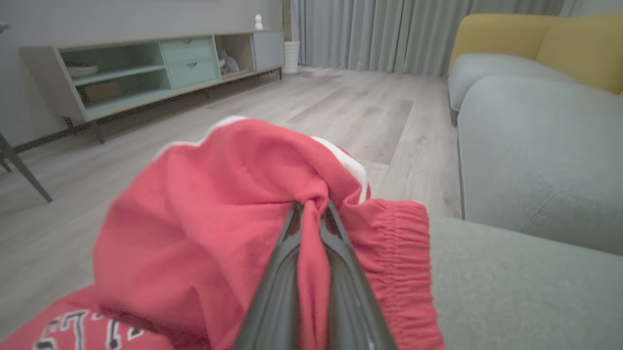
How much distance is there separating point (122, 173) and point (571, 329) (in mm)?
1368

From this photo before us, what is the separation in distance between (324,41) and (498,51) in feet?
6.927

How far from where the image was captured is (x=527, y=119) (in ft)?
1.942

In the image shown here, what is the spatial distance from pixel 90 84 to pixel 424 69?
3.321m

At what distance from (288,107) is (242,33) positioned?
2.790ft

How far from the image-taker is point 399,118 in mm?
1628

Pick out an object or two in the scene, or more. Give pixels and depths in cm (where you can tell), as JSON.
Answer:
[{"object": "wood floor", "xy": [340, 97], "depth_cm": 208.5}, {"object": "gathered waistband", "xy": [398, 253]}]

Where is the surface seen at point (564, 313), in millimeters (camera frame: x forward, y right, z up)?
(161, 185, -94)

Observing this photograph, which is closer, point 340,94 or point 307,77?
point 340,94

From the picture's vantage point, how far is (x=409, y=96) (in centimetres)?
210.3

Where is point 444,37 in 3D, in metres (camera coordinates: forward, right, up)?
(2.737, 1.573, 1.755)

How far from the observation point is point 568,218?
0.356 meters

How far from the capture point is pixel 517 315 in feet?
0.532

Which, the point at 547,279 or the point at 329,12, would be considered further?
the point at 329,12

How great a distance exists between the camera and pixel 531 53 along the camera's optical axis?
1866mm

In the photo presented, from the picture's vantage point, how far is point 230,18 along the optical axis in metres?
2.283

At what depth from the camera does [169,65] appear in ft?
5.013

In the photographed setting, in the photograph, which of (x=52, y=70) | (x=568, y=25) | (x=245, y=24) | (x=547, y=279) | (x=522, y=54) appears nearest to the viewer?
(x=547, y=279)
